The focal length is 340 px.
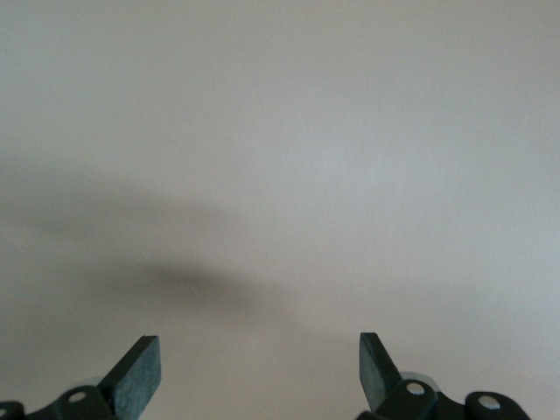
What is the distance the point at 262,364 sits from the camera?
11.75 inches

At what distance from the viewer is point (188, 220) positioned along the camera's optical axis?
27.3 centimetres

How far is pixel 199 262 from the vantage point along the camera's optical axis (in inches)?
10.98

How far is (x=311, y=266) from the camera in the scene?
295mm

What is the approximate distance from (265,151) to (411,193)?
0.445 feet

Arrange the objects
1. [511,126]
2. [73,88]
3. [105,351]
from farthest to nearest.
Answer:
1. [511,126]
2. [105,351]
3. [73,88]

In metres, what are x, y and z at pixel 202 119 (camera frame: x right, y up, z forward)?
(-0.063, 0.074, 0.265)

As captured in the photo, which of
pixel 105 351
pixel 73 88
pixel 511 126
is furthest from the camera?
pixel 511 126

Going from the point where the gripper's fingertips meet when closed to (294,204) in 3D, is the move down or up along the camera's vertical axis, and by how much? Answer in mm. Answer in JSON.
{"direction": "up", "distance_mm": 70}

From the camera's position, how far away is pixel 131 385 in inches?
4.83

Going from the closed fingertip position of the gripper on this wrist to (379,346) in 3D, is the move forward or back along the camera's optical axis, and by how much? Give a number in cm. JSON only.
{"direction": "back", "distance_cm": 3.0}

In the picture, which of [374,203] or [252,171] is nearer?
[252,171]

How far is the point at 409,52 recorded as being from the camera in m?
0.286

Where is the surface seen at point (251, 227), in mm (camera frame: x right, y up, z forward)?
(-26, -12, 282)

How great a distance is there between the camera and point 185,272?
27.8 cm

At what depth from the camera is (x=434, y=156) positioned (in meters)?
0.301

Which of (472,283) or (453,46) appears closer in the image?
(453,46)

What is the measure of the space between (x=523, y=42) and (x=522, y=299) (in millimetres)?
243

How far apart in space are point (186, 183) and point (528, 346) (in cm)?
37.2

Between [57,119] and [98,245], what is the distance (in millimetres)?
98

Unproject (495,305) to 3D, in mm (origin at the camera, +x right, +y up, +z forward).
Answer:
(210, -91, 332)

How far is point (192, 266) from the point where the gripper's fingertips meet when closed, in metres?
0.132

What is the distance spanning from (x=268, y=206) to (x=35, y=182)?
6.94 inches

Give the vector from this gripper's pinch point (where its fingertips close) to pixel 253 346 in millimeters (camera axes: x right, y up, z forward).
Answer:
(-15, -53, 131)

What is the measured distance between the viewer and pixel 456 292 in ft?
1.058

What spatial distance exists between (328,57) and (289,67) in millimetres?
34

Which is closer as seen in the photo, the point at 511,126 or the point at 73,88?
the point at 73,88
